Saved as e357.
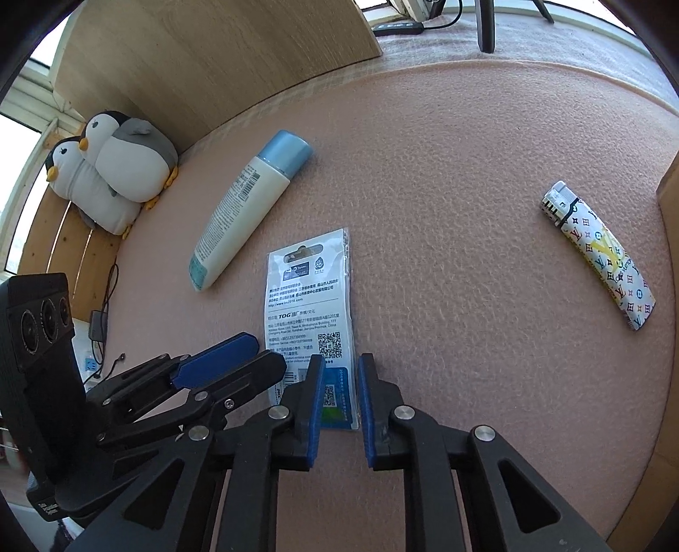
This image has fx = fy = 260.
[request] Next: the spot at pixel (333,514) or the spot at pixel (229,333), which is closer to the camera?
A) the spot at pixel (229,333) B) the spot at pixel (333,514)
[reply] B
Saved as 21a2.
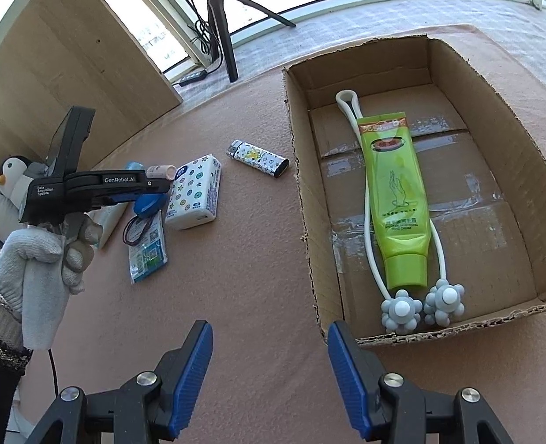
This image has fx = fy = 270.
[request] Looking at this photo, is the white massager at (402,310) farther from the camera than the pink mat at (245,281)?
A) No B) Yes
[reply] A
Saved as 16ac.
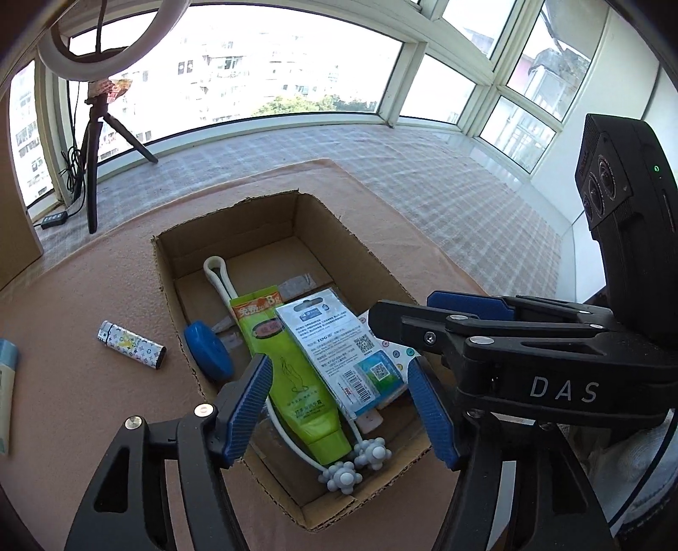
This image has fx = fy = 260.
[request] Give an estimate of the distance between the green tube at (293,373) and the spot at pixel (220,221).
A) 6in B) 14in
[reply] A
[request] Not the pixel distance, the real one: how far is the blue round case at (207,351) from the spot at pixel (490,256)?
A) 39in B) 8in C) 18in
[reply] C
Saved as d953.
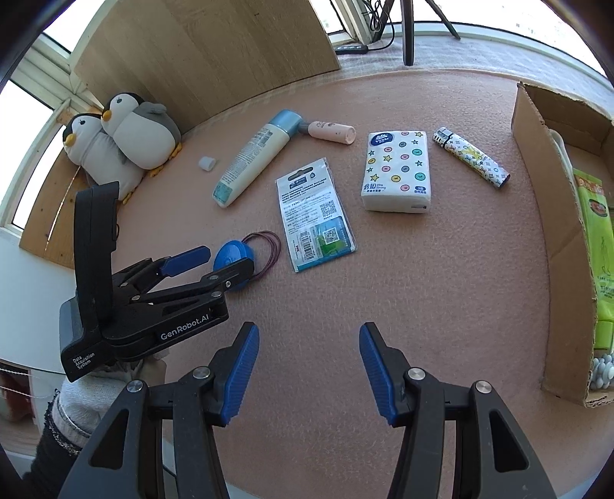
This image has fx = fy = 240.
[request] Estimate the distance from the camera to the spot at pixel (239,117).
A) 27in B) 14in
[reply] B
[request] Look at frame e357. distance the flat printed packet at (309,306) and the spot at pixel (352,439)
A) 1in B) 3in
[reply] B
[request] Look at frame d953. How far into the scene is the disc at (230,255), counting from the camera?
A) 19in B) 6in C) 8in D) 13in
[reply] C
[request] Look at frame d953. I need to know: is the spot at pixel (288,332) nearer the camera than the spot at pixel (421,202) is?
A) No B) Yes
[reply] A
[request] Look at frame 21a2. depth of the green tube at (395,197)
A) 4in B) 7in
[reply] B
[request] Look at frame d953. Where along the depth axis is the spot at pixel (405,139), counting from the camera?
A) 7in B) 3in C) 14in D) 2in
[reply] A
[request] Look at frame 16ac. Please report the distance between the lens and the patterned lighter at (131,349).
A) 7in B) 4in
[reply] A
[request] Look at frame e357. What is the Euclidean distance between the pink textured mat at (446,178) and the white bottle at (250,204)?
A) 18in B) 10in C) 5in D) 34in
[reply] C
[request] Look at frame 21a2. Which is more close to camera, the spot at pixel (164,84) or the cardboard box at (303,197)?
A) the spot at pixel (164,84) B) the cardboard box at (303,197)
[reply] B
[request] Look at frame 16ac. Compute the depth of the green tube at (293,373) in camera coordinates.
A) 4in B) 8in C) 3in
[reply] B
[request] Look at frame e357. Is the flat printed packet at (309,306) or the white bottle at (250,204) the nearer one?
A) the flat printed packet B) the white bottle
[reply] A
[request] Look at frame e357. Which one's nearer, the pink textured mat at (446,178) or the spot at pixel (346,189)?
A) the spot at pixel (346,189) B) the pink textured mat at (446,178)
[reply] B
